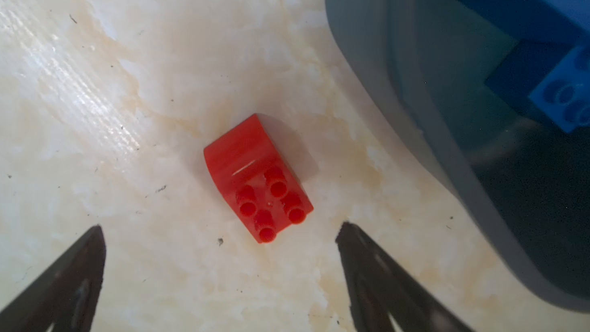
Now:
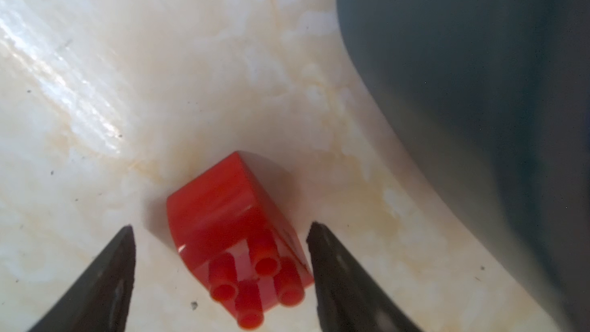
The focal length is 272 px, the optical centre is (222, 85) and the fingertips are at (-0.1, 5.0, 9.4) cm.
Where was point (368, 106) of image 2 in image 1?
[352, 81]
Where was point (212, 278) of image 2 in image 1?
[239, 200]
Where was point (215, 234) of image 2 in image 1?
[241, 169]
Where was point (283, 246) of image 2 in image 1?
[290, 180]
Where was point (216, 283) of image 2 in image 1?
[242, 201]
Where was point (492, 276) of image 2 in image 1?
[460, 226]
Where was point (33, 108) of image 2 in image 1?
[114, 78]
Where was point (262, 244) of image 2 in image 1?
[275, 175]
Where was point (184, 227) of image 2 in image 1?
[218, 165]
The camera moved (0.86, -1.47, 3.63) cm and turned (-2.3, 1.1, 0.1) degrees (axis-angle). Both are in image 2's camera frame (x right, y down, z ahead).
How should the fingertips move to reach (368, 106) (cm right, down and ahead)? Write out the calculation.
In image 1: (352, 81)
Lens distortion: small
With the camera's turn undone = (352, 81) rotated by (2.3, -1.1, -0.1) degrees = (346, 70)
Parallax in y = 70 − 106 = -36 px
Pixels from centre = 70 − 85 = -15 px
Depth = (focal length × move down − pixels from centre × move ahead) / parallax = (272 × (-1.47) − (-15) × 3.63) / (-36) = (-399.84 − (-54.45)) / (-36) = -345.39 / (-36) = 9.6 cm
Right of the camera = (x − centre x) × depth / focal length = (368 − 222) × 9.6 / 272 = 5.2 cm
Down from the camera = (y − centre y) × depth / focal length = (106 − 85) × 9.6 / 272 = 0.7 cm
Offset = (right, down, depth) − fingertips = (5.2, 0.7, 9.6) − (-0.1, 5.0, 9.4) = (5.3, -4.3, 0.2) cm
Between the fingers? no
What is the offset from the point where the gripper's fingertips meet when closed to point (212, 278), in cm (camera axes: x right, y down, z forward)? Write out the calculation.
In image 1: (239, 200)
Lens distortion: small
With the camera's turn undone = (239, 200) rotated by (2.3, -1.1, -0.1) degrees = (234, 187)
Parallax in y = 187 − 278 = -91 px
Pixels from centre = 187 − 85 = 102 px
Depth = (focal length × move down − pixels from centre × move ahead) / parallax = (272 × (-1.47) − 102 × 3.63) / (-91) = (-399.84 − 370.26) / (-91) = -770.1 / (-91) = 8.5 cm
Right of the camera ≈ -0.3 cm
Down from the camera ≈ 5.6 cm
Offset = (right, down, depth) − fingertips = (-0.3, 5.6, 8.5) − (-0.1, 5.0, 9.4) = (-0.2, 0.6, -0.9) cm
Between the fingers? yes
